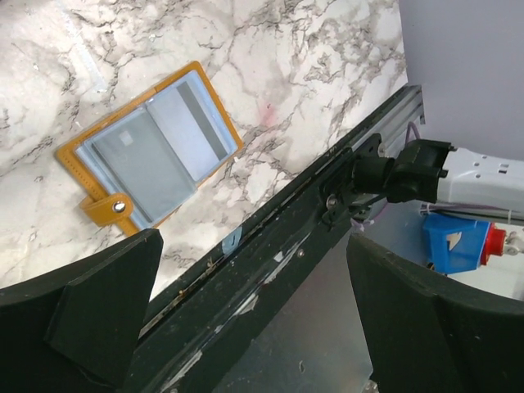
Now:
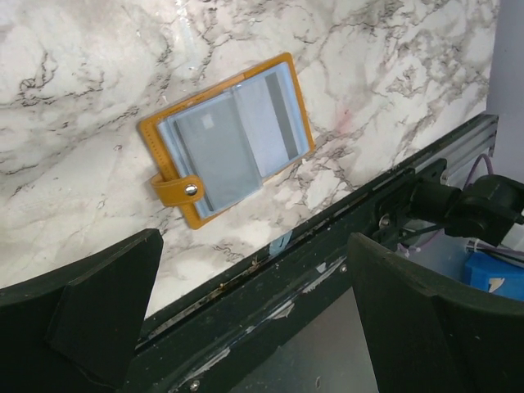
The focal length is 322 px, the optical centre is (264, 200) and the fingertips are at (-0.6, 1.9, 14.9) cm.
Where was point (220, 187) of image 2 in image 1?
[154, 198]
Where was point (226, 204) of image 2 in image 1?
[163, 213]
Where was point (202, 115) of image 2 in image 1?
[119, 134]
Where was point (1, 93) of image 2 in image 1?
out of view
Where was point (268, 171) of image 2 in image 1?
[200, 175]
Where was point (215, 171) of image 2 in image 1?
[145, 184]
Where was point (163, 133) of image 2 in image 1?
[83, 157]
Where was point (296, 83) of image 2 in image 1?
[210, 87]
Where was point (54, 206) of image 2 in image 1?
out of view
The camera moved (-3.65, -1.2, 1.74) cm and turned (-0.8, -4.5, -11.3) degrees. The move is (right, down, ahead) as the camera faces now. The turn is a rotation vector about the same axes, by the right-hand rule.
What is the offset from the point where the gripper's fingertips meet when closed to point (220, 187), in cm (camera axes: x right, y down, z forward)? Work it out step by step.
In image 1: (154, 198)
Lens distortion: small
Corrected for the turn = (154, 198) rotated by (0.8, 4.5, 11.3) degrees = (184, 175)
Parallax in x = 184 − 220 = -36 px
Pixels from centre = 184 − 264 = -80 px
Depth = (focal length × move right − pixels from centre × move ahead) ÷ parallax = (322 × (-3.65) − (-80) × 1.74) ÷ (-36) = (-1175.3 − (-139.2)) ÷ (-36) = -1036.1 ÷ (-36) = 28.8 cm
Right of the camera = (x − centre x) × depth ÷ focal length = (220 − 264) × 28.8 ÷ 322 = -3.9 cm
Down from the camera = (y − centre y) × depth ÷ focal length = (187 − 200) × 28.8 ÷ 322 = -1.2 cm
From the fingertips = (right, down, depth) − fingertips = (-3.9, -1.2, 28.8) − (-0.6, 1.9, 14.9) = (-3.3, -3.1, 13.9) cm
Is that point where the fingertips would close? no
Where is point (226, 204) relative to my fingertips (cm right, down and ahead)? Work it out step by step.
In image 1: (163, 213)
Lens distortion: small
Corrected for the turn = (163, 213) rotated by (0.8, 4.5, 11.3) degrees = (190, 191)
Parallax in x = 190 − 226 = -36 px
Pixels from centre = 190 − 264 = -74 px
Depth = (focal length × move right − pixels from centre × move ahead) ÷ parallax = (322 × (-3.65) − (-74) × 1.74) ÷ (-36) = (-1175.3 − (-128.76)) ÷ (-36) = -1046.54 ÷ (-36) = 29.1 cm
Right of the camera = (x − centre x) × depth ÷ focal length = (226 − 264) × 29.1 ÷ 322 = -3.4 cm
Down from the camera = (y − centre y) × depth ÷ focal length = (204 − 200) × 29.1 ÷ 322 = 0.4 cm
From the fingertips = (right, down, depth) − fingertips = (-3.4, 0.4, 29.1) − (-0.6, 1.9, 14.9) = (-2.8, -1.5, 14.2) cm
Is that point where the fingertips would close? no
